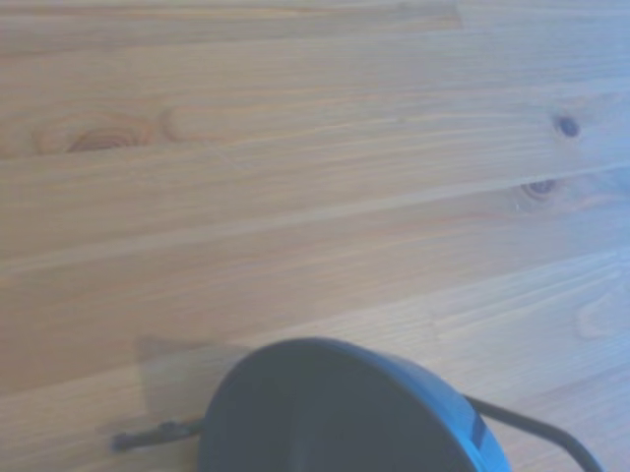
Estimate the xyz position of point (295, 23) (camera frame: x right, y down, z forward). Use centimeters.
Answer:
(-0.9, -11.2, 31.3)

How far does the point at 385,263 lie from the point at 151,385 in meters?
0.126

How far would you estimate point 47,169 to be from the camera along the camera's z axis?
10.23 inches

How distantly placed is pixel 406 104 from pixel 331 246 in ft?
0.302

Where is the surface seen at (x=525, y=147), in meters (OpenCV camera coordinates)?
(0.122, -0.053, 0.350)

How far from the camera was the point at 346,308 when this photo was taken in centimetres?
29.4

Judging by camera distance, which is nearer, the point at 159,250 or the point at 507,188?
the point at 159,250

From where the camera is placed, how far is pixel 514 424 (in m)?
0.313

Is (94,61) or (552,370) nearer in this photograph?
(94,61)

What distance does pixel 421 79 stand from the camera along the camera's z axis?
33.4cm

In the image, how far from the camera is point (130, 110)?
27.6 centimetres

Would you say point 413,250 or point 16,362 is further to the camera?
point 413,250

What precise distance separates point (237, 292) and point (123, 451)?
8.1 cm

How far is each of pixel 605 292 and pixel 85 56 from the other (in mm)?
302

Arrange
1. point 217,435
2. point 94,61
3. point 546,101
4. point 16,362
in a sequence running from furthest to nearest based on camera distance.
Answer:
1. point 546,101
2. point 94,61
3. point 16,362
4. point 217,435

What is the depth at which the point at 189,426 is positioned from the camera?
0.838ft

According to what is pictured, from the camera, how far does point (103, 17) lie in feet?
0.916

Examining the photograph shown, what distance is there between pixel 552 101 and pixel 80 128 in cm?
26.5

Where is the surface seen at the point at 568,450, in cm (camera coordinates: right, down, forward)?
(13.4, 11.2, 32.1)

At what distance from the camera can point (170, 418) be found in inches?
10.13

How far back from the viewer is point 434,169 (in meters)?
0.327

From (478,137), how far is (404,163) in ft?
0.170

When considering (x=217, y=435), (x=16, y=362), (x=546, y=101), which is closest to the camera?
(x=217, y=435)
